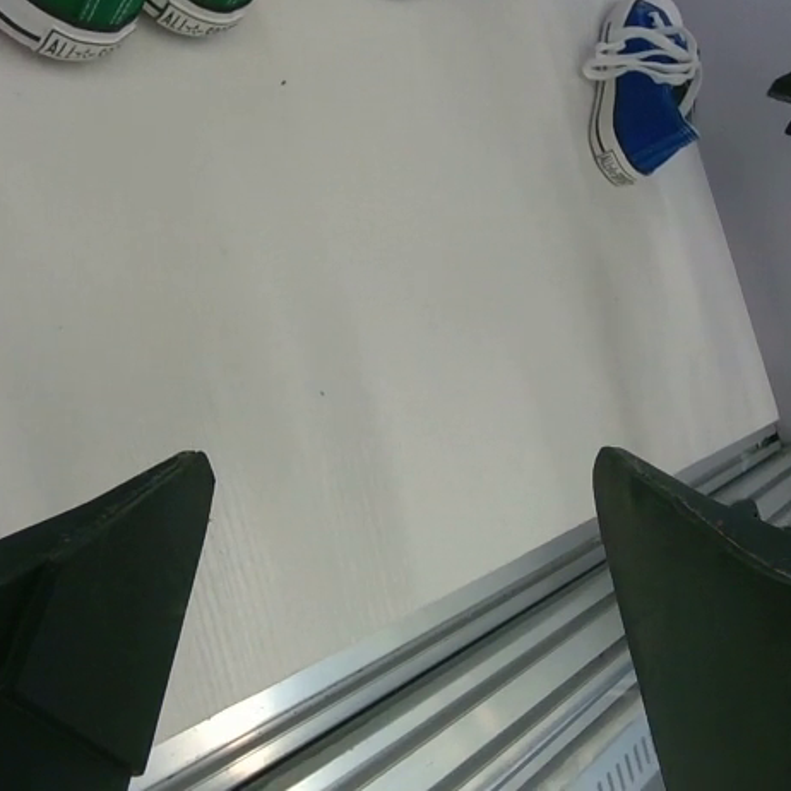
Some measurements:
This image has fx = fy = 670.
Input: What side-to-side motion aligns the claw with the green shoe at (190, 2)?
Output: Should be 0.095 metres left.
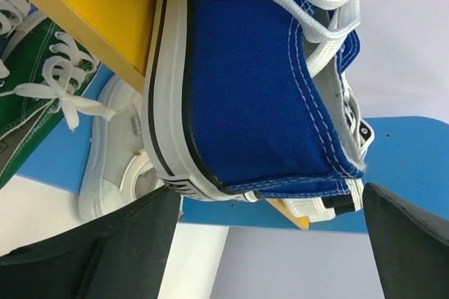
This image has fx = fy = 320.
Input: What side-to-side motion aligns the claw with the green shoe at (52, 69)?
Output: Should be 0.183 metres left.
